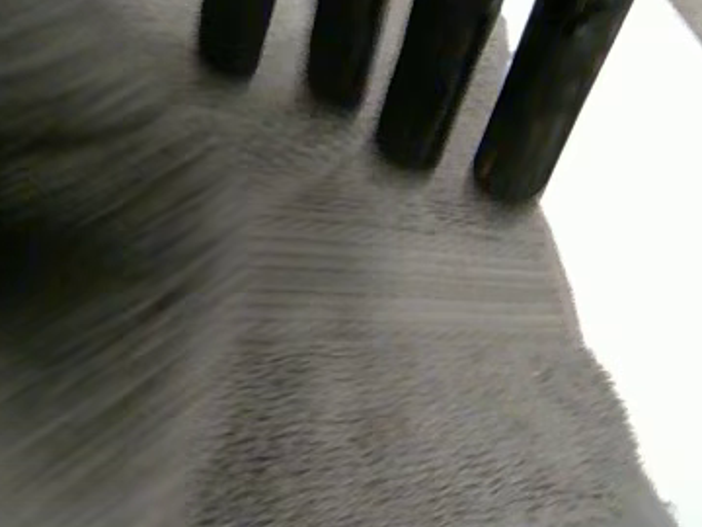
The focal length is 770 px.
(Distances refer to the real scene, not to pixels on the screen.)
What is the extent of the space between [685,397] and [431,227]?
0.410ft

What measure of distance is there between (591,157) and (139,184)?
0.24 meters

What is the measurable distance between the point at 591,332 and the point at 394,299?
0.09 meters

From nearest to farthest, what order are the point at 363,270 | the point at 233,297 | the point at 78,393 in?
1. the point at 78,393
2. the point at 233,297
3. the point at 363,270

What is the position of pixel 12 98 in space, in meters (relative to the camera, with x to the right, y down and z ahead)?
(-0.075, -0.037, 0.161)

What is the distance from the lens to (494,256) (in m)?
0.26

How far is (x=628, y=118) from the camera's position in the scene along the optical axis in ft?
1.30

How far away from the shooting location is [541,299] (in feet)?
0.88

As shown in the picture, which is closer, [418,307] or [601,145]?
[418,307]

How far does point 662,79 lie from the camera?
462 millimetres

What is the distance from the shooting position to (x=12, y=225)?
0.14 metres

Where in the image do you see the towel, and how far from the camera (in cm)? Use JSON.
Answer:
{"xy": [404, 436], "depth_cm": 19.8}

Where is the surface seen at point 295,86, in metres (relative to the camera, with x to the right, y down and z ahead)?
(-0.017, -0.054, 0.233)

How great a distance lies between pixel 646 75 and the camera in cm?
44.6

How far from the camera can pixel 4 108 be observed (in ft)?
0.52

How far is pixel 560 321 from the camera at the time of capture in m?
0.27

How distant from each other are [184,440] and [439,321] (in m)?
0.10

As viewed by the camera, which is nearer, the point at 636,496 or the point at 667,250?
the point at 636,496
